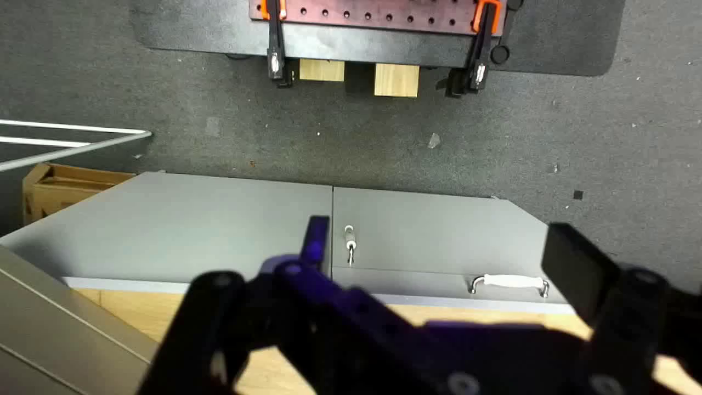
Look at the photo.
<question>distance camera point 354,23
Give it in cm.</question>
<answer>61.5 centimeters.</answer>
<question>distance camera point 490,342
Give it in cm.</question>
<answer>9.3 centimeters.</answer>
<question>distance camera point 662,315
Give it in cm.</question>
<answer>9.3 centimeters.</answer>
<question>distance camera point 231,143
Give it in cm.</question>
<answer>145.9 centimeters.</answer>
